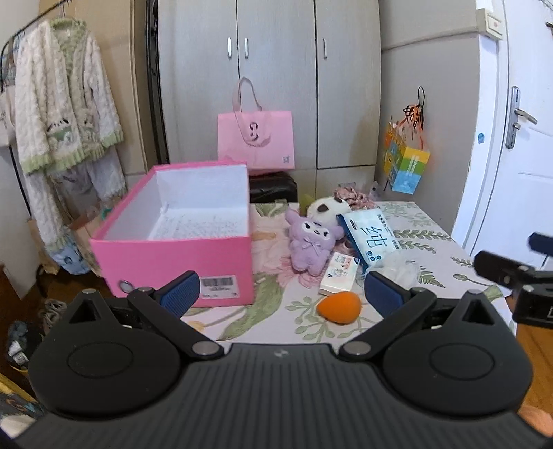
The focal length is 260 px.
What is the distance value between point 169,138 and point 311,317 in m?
1.04

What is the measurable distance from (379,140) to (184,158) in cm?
98.8

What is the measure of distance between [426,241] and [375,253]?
0.16 m

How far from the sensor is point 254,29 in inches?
35.91

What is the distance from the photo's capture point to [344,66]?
1054 millimetres

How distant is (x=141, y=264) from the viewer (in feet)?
0.89

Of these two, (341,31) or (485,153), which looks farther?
(341,31)

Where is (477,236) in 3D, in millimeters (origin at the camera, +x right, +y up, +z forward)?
(755, -91, 770)

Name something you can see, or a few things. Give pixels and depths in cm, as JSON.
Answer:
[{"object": "small tissue pack", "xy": [338, 274], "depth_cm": 34.8}, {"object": "open pink box", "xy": [180, 256], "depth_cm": 27.1}, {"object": "large tissue pack", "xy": [370, 238], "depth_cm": 39.3}, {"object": "panda plush", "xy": [327, 207], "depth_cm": 44.4}, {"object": "orange sponge", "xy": [339, 306], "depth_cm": 28.4}, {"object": "flowered worktop", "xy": [432, 249], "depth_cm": 41.7}]

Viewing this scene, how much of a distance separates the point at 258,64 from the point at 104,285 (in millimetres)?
1410

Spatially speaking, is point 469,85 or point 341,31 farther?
point 341,31

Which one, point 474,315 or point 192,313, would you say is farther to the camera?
point 192,313

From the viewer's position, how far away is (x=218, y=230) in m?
0.48

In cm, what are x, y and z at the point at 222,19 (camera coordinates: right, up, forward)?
(-24.4, 83.4, 86.2)

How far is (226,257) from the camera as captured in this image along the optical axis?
27.9 cm

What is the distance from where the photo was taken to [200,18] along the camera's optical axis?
2.758 feet

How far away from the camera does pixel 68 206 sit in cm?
118.9

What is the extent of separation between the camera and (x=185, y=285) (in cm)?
11.9
